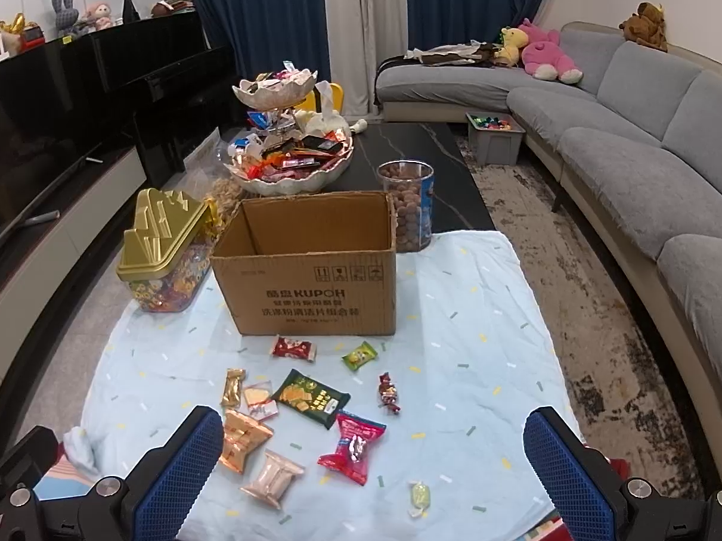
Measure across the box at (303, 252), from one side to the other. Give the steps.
Real size ≈ 20.7 cm
Edges: (301, 196), (306, 337)
Size in the image = sqrt((306 - 301)^2 + (337 - 196)^2) = 141 px
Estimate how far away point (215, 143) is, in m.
0.785
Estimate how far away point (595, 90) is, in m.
1.644
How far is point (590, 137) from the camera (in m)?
1.057
